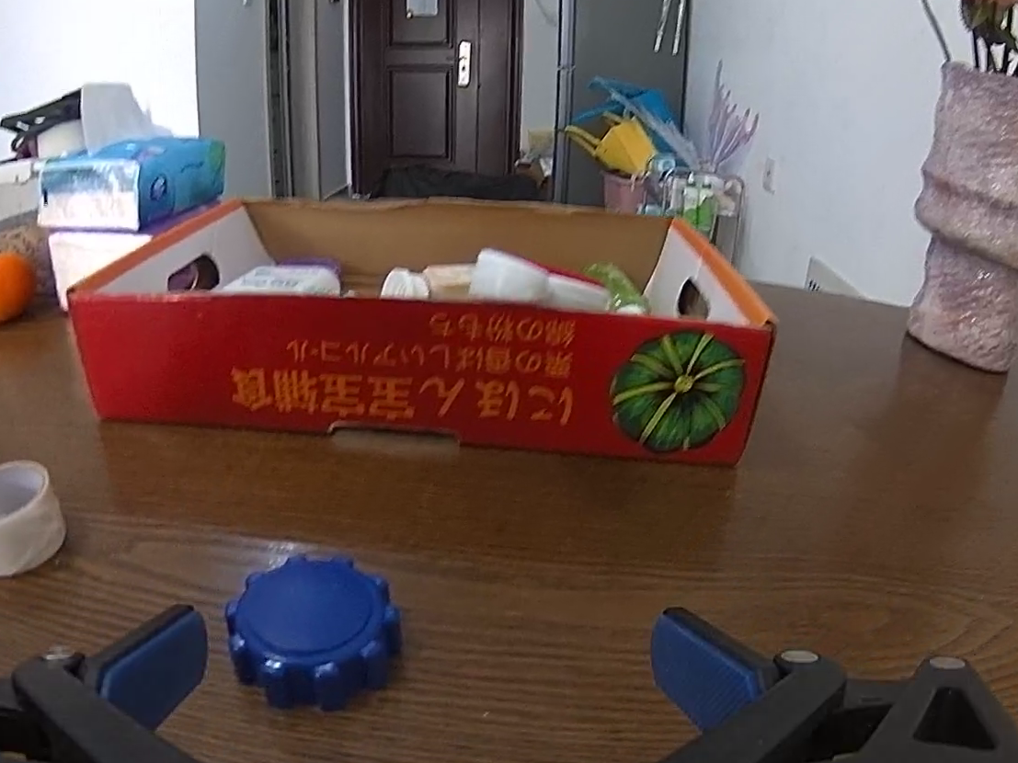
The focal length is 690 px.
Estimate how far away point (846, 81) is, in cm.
106.4
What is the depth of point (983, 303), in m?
0.40
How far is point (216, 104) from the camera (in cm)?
251.2
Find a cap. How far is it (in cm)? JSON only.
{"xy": [313, 632], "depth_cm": 18.6}
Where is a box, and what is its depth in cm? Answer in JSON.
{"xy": [430, 375], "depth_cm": 28.5}
